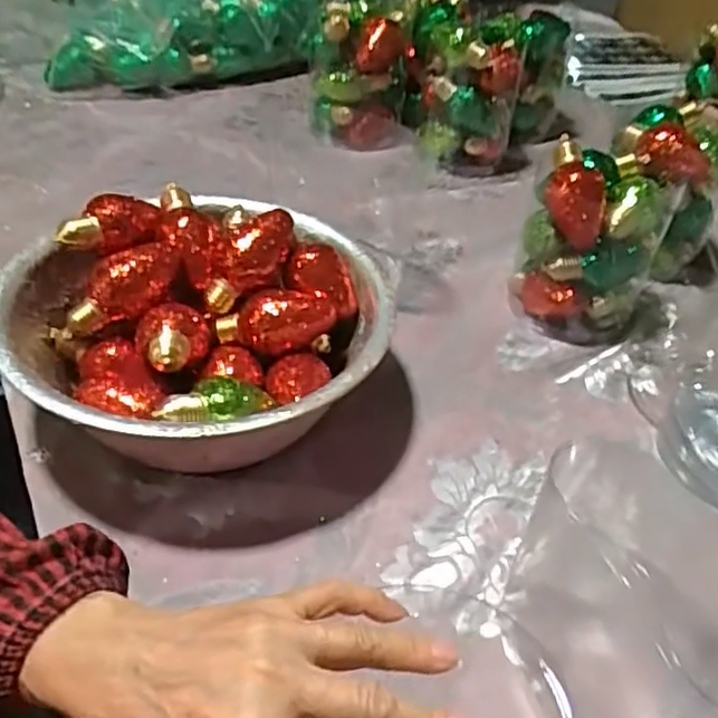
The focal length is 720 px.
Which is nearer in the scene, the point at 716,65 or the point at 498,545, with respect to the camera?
the point at 498,545

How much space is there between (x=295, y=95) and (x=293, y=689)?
1034 mm

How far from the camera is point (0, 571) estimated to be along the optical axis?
0.284m

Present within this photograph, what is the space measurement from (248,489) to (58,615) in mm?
252

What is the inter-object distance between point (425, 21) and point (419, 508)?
763 millimetres

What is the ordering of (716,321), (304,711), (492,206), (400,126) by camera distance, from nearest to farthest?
(304,711), (716,321), (492,206), (400,126)

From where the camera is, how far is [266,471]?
0.545m

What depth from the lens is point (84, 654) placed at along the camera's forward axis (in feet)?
0.895

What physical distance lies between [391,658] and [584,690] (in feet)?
0.678

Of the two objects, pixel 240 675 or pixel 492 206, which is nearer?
pixel 240 675

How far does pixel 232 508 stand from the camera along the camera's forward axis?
52.2 cm

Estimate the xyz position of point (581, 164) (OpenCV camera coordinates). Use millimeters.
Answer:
(208, -181, 669)

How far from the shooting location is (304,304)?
56.9 cm

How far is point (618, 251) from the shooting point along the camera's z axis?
0.663 m

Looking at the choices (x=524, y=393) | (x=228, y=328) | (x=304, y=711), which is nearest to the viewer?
(x=304, y=711)

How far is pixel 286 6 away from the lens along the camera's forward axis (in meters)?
1.276

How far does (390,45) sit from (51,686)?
0.919 m

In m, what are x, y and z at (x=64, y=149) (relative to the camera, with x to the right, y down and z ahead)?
(-0.374, -0.266, 0.948)

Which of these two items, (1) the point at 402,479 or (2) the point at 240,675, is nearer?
(2) the point at 240,675

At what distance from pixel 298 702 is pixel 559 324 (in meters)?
0.517

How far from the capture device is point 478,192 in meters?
0.925

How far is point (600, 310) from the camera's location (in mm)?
688

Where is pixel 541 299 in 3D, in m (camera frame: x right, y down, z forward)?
(0.185, -0.060, 0.720)
